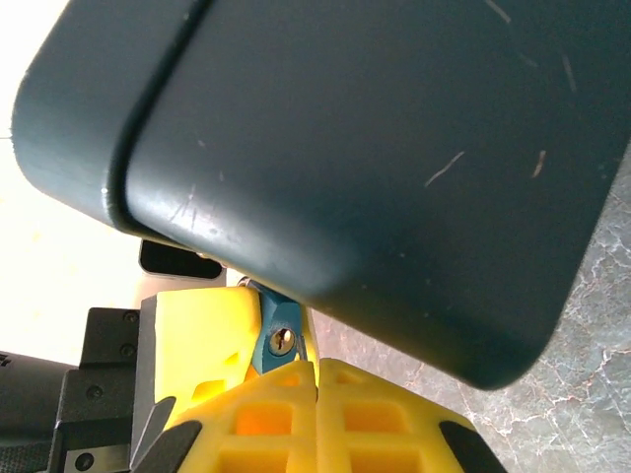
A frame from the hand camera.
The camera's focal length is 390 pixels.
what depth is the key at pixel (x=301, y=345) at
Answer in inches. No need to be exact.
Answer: ~5 inches
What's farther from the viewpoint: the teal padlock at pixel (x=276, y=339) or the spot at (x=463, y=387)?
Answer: the spot at (x=463, y=387)
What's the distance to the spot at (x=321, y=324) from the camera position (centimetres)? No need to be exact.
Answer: ~53 centimetres
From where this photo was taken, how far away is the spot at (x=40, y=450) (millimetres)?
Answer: ~192 millimetres
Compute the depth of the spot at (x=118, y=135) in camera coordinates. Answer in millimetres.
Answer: ~53 millimetres
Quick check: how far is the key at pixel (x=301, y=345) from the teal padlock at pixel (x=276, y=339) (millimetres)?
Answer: ~9 millimetres
